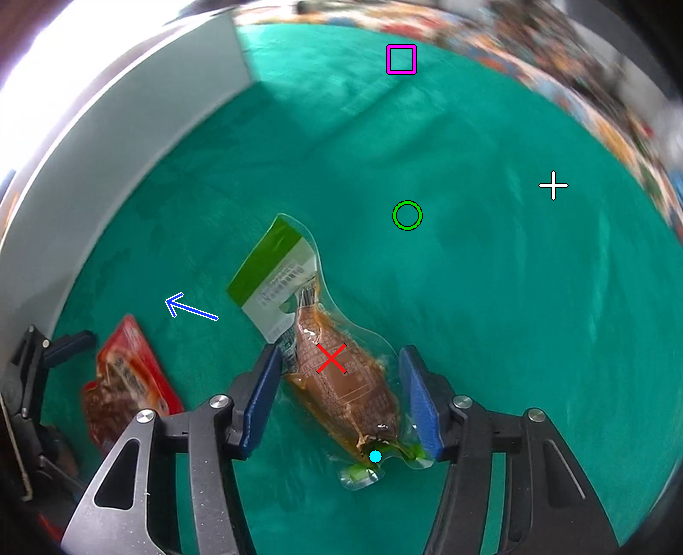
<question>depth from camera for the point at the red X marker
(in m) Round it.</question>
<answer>0.12 metres</answer>
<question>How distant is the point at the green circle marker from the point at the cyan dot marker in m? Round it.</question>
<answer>0.15 metres</answer>
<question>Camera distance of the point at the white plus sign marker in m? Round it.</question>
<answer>0.18 metres</answer>
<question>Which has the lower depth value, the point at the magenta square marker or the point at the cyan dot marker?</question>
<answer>the point at the cyan dot marker</answer>
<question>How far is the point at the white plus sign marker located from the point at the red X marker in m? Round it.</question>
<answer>0.26 metres</answer>
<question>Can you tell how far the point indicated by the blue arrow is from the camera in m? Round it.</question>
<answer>0.17 metres</answer>
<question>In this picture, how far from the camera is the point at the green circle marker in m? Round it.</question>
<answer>0.18 metres</answer>
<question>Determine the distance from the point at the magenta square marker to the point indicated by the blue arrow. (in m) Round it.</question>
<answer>0.41 metres</answer>
